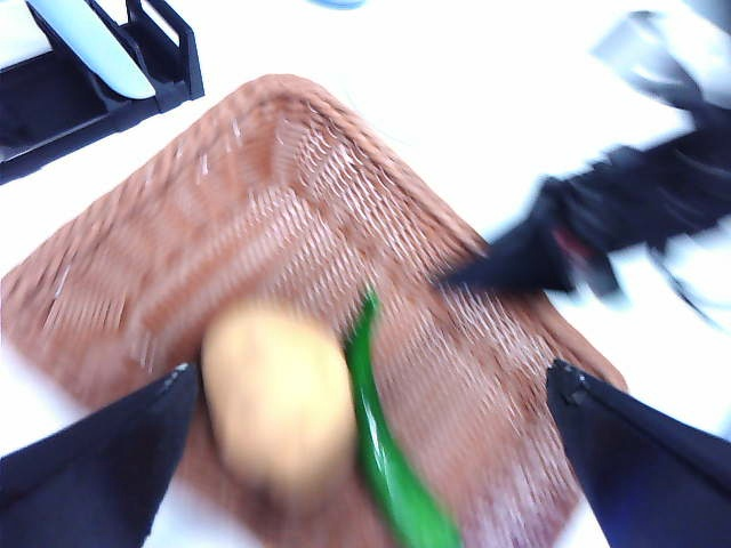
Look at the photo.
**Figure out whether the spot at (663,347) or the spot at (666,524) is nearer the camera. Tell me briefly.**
That's the spot at (666,524).

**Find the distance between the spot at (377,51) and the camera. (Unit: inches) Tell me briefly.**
Approximately 23.3 inches.

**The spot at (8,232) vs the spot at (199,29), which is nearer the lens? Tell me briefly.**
The spot at (8,232) is closer to the camera.

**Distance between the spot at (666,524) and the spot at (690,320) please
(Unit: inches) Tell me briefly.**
roughly 19.5 inches

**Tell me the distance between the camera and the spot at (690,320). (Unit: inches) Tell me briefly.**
Its depth is about 19.7 inches.

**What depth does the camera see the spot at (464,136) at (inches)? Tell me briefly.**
Maybe 22.1 inches.

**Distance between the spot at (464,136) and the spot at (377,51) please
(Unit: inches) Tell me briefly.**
roughly 5.7 inches

